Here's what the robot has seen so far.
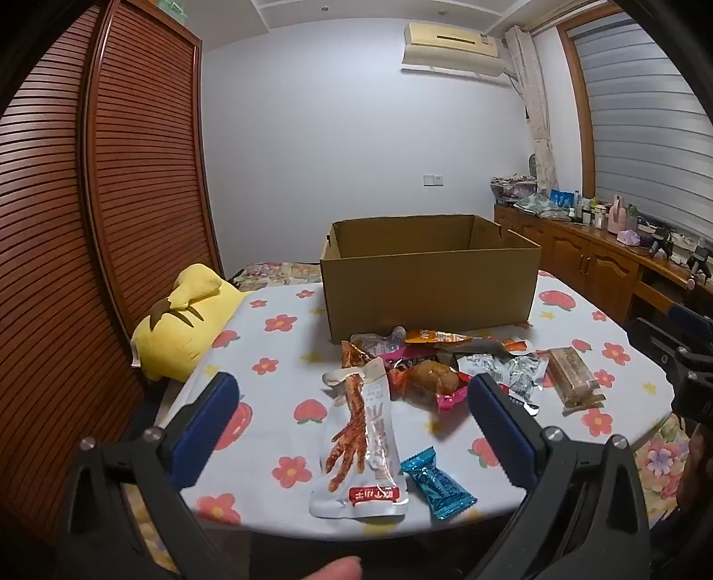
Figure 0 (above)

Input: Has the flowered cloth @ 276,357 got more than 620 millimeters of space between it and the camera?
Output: nope
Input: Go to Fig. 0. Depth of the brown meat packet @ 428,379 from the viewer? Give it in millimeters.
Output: approximately 259 millimeters
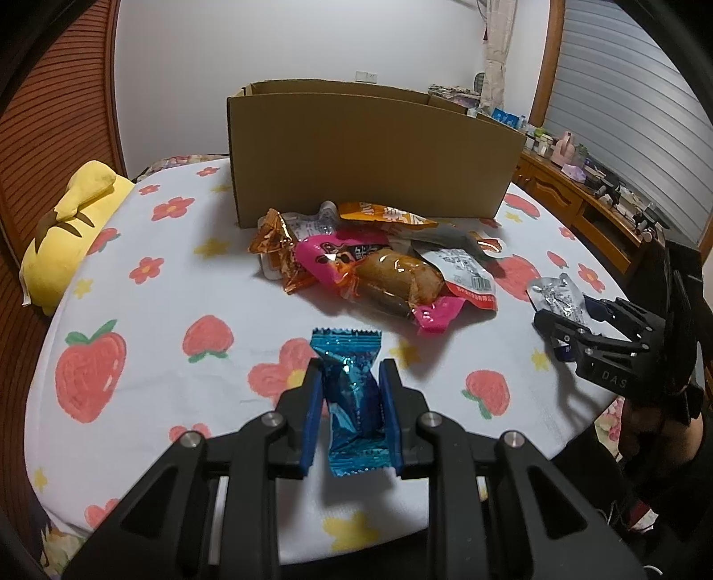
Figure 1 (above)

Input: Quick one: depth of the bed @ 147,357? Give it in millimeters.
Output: approximately 138 millimeters
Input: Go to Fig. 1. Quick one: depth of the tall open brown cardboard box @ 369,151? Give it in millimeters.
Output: approximately 213 millimeters
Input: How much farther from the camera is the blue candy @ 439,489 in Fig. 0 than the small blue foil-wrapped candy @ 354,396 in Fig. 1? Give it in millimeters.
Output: 57 millimeters
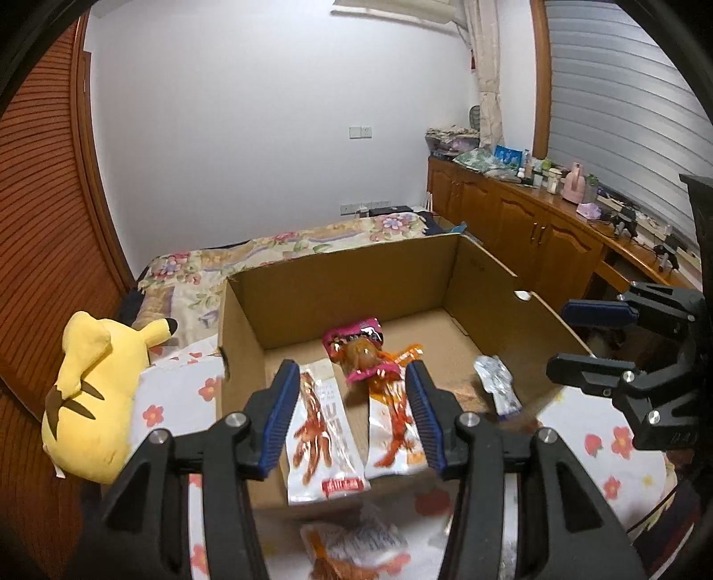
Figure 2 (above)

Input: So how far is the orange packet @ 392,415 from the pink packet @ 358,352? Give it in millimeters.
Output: approximately 83 millimeters
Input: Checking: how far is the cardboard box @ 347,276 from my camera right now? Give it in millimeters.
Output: approximately 332 millimeters
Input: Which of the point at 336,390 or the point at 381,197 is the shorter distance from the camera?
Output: the point at 336,390
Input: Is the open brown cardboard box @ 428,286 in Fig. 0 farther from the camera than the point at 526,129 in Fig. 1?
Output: nope
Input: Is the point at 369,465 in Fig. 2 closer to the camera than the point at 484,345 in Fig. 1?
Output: nope
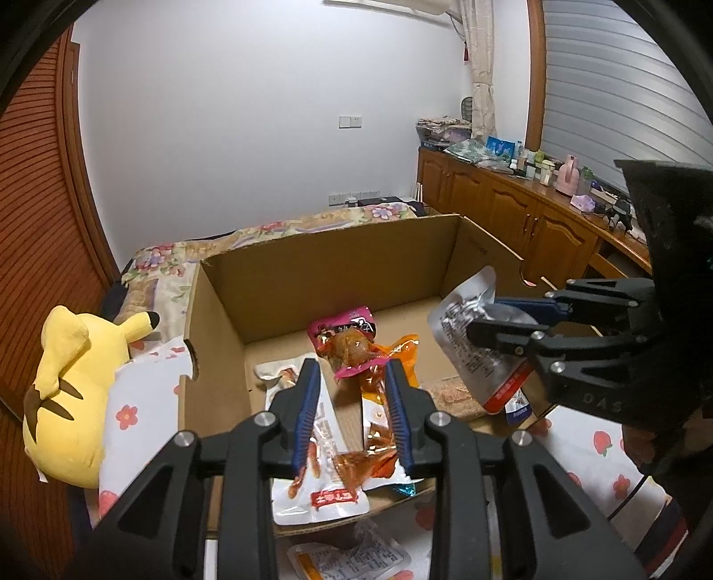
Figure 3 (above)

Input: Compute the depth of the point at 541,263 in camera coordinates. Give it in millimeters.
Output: approximately 1216 millimeters
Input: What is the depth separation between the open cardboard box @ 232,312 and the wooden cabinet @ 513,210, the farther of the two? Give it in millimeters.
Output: approximately 1026 millimeters
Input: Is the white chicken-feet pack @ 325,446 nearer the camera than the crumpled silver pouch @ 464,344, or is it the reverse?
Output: the crumpled silver pouch
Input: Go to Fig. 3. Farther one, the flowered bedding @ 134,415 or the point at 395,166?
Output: the point at 395,166
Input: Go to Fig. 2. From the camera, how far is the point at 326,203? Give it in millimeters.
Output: approximately 2013 millimeters
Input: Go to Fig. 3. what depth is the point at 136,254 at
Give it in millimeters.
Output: approximately 990 millimeters
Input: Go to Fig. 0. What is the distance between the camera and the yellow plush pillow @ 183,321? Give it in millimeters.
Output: approximately 573 millimeters
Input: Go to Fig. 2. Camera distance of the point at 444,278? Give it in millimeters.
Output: approximately 383 millimeters
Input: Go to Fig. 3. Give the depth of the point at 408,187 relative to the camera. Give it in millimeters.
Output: approximately 2184 millimeters
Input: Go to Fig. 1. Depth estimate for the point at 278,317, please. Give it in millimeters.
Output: approximately 176 millimeters
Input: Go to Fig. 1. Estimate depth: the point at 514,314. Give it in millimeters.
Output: approximately 205 millimeters
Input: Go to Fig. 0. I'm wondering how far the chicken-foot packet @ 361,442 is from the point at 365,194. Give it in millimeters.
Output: approximately 2131 millimeters
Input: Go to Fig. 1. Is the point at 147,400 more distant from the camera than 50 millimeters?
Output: yep
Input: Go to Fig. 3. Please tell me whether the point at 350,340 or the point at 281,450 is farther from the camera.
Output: the point at 350,340
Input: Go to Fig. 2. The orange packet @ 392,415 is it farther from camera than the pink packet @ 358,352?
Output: nope
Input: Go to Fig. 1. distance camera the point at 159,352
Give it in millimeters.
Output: approximately 143 millimeters
